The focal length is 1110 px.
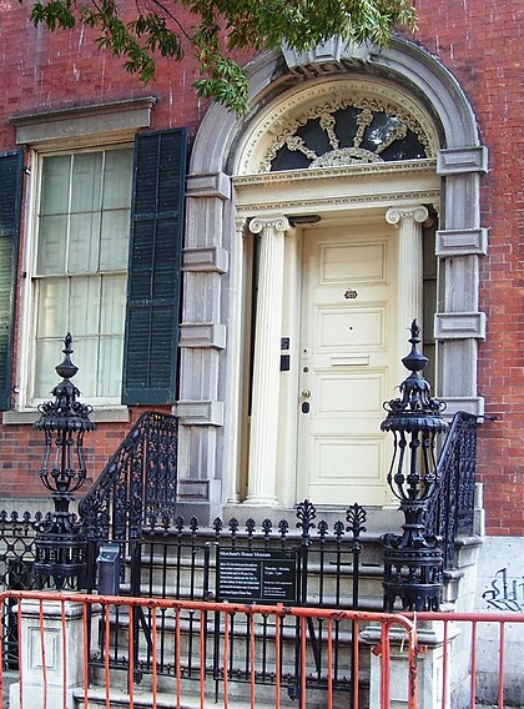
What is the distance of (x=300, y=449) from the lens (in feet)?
34.2

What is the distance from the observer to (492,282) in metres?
9.34

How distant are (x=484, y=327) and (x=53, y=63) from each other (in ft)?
17.3

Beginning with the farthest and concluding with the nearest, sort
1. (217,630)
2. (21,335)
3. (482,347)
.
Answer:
1. (21,335)
2. (482,347)
3. (217,630)

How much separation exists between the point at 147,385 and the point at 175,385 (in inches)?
10.6

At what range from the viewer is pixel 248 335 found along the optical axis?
10625 millimetres

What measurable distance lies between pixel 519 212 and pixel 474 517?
102 inches

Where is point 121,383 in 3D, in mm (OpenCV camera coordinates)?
(-1345, 281, 10601)

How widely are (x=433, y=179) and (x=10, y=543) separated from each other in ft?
16.7

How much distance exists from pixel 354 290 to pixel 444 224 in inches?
49.2

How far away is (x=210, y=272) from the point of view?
10.3 m

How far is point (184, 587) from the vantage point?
866 centimetres

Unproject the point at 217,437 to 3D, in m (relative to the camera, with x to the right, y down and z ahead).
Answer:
(-0.40, 0.76, 10.11)

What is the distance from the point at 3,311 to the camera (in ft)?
36.6

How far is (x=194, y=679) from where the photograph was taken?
7621mm

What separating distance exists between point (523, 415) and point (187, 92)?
14.6ft

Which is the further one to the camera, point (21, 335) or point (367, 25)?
point (21, 335)

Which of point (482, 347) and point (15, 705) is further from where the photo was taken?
point (482, 347)

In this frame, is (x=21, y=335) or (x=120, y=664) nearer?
(x=120, y=664)

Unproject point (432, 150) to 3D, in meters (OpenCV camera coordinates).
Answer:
(1.54, -1.84, 10.00)

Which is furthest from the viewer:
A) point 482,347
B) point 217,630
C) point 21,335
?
point 21,335

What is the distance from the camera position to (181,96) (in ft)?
35.1

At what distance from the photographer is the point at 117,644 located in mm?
8075
